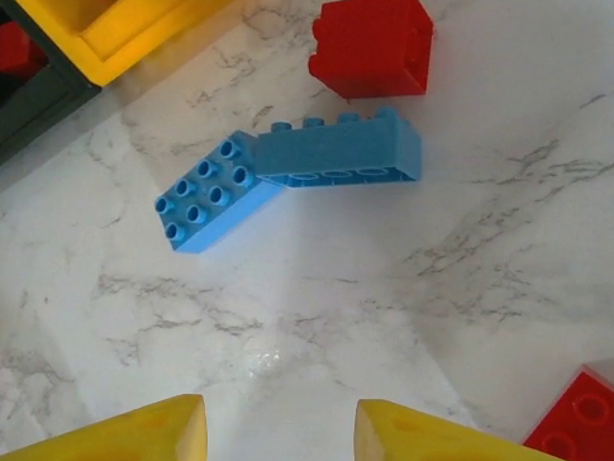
Query: Given that the red lego at x=375, y=37 won't move, must the flatter blue lego at x=220, y=191 go left or right to reach it? Format: JSON
Result: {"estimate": "right"}
Query: To reach the flatter blue lego at x=220, y=191, which vertical direction in the picture must the red lego at x=375, y=37 travel? Format: JSON
Result: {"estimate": "down"}
Query: moving the gripper 27 centimetres forward: do the fingertips end up short of the red lego at x=375, y=37? Format: JSON
Result: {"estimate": false}
